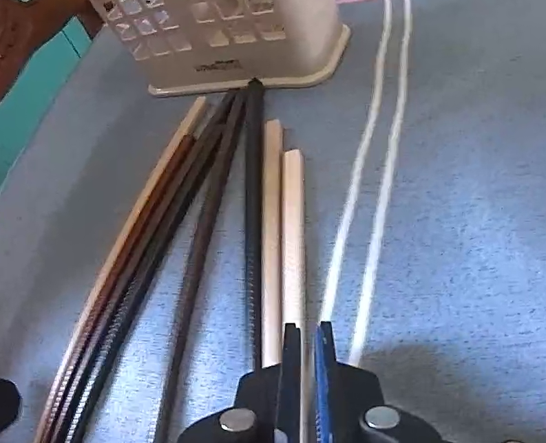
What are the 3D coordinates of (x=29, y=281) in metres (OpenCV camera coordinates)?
(-0.138, 0.033, 0.209)

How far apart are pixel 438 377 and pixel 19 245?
234 millimetres

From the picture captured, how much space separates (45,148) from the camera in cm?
25.8

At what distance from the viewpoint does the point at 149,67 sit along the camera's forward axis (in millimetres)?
258

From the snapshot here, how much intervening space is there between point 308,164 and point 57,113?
0.196 m

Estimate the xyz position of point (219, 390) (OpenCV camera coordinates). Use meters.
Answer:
(-0.020, 0.060, 0.142)

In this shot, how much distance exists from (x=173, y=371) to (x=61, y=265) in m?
0.102

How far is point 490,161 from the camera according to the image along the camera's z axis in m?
0.155

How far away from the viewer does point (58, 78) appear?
967mm

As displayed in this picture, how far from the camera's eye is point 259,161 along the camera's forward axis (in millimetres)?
197

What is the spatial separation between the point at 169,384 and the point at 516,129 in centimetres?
17.5

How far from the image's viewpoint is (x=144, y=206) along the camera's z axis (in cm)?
20.4

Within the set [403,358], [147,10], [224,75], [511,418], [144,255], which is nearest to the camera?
[511,418]

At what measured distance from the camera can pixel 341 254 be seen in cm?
15.8

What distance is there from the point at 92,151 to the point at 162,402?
0.586 ft

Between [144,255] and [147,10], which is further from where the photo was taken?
[147,10]

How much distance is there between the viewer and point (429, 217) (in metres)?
0.152

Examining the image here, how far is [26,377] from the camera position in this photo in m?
0.174

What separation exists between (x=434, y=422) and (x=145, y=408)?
0.345ft

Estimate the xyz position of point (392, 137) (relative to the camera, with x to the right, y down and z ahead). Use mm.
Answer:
(53, -38, 181)

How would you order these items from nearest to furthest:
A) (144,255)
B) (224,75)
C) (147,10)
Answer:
(144,255)
(147,10)
(224,75)

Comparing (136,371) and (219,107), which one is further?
(219,107)

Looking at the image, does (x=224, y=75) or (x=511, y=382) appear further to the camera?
(x=224, y=75)
